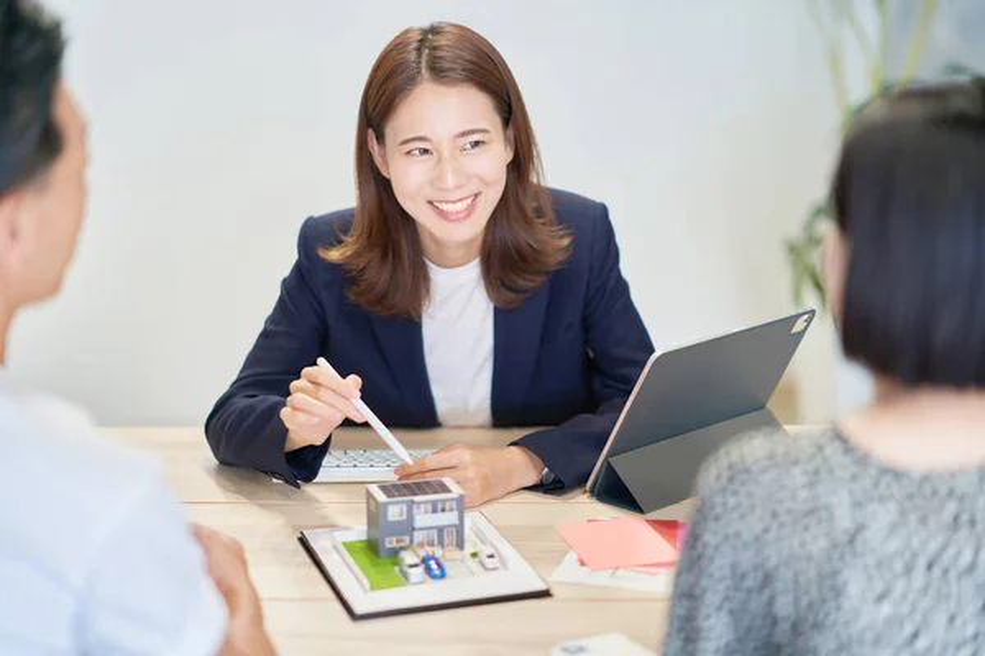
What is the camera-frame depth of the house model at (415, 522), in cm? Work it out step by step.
Edge pixels: (366, 517), (464, 517)
Physical size parallel to the image plane ≈ 9.9 cm
Apparent size = 464 - 366 = 98 px
Focal length ≈ 2030 px
Depth = focal length · physical size / apparent size = 2030 · 9.9 / 98 = 205.1 cm
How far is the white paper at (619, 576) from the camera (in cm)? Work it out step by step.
Edge pixels: (556, 567), (672, 579)
Physical size parallel to the image plane ≈ 11.8 cm
Apparent size = √((672 - 556)² + (579 - 567)²) = 117 px
Depth = focal length · physical size / apparent size = 2030 · 11.8 / 117 = 204.7 cm
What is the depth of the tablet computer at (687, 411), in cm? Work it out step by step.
Edge pixels: (588, 493), (815, 309)
Physical size parallel to the image plane ≈ 32.3 cm
Apparent size = √((815 - 588)² + (493 - 309)²) = 292 px
Depth = focal length · physical size / apparent size = 2030 · 32.3 / 292 = 224.6 cm
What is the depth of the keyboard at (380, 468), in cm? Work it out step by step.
Edge pixels: (327, 453), (431, 452)
Physical size parallel to the image plane ≈ 12.0 cm
Apparent size = √((431 - 327)² + (453 - 452)²) = 104 px
Depth = focal length · physical size / apparent size = 2030 · 12.0 / 104 = 234.2 cm
